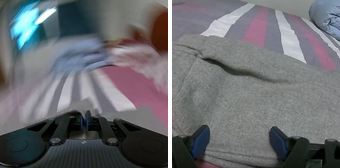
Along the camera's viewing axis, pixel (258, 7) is 925mm out.
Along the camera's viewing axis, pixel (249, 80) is 202mm out.
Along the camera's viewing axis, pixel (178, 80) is 149mm out.
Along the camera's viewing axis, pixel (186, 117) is 131mm out.
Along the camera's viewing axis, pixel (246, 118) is 156mm out.
